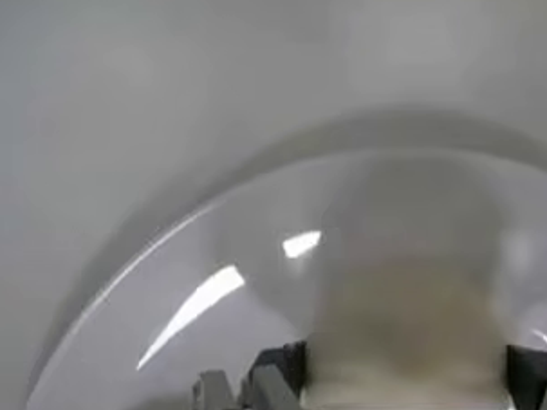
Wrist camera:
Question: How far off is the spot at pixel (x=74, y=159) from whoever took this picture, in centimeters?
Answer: 28.4 cm from the camera.

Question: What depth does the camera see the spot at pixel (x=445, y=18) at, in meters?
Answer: Close to 0.269 m.

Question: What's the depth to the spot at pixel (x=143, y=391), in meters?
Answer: It's 0.249 m away.

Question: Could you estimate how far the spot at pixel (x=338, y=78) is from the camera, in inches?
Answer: The depth is 10.7 in.

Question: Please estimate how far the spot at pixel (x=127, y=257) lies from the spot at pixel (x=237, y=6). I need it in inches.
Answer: Roughly 4.9 in.

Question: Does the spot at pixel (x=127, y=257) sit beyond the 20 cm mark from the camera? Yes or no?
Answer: yes

